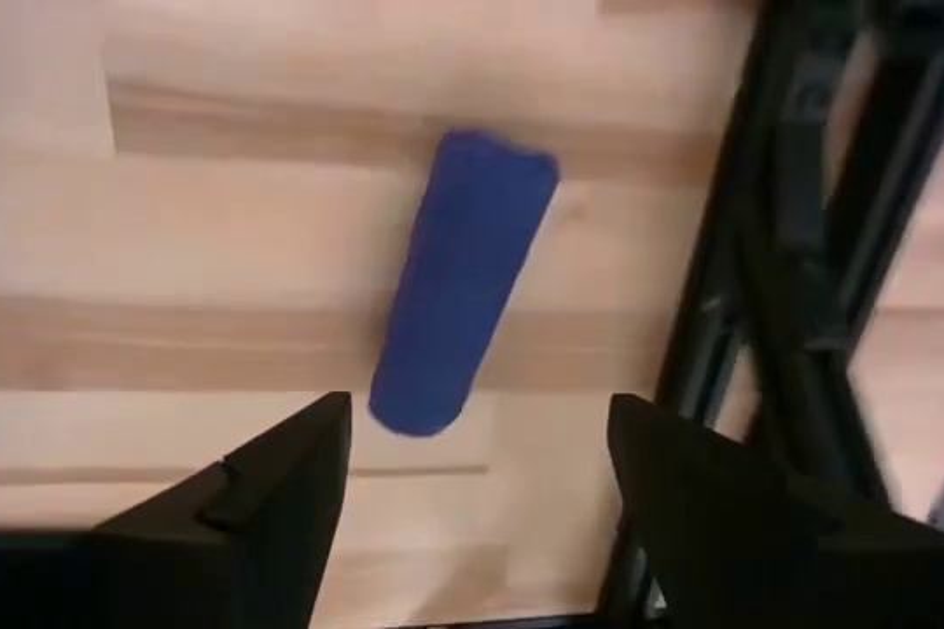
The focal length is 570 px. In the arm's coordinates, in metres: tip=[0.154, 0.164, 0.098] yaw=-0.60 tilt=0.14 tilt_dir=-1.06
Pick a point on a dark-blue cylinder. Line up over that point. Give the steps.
Dark-blue cylinder: pixel (462, 278)
Where the gripper would land: (425, 267)
Gap right in the image ≈ 0.012 m
Gap up in the image ≈ -0.003 m
Image right, in the arm's axes = (cos(yaw), sin(yaw)) = (cos(-0.60), sin(-0.60)) = (0.825, -0.565)
Image up, in the arm's axes = (-sin(yaw), cos(yaw)) = (0.565, 0.825)
Move = gap right × image right + gap up × image up = 0.012 × (0.825, -0.565) + (-0.003) × (0.565, 0.825) = (0.008, -0.009) m
Target = tip + move = (0.154, 0.164) + (0.008, -0.009) = (0.162, 0.155) m
Distance to move = √(0.008² + (-0.009)²) = 0.012 m
Lined up already (within 0.02 m)? 0.012 < 0.02, so yes
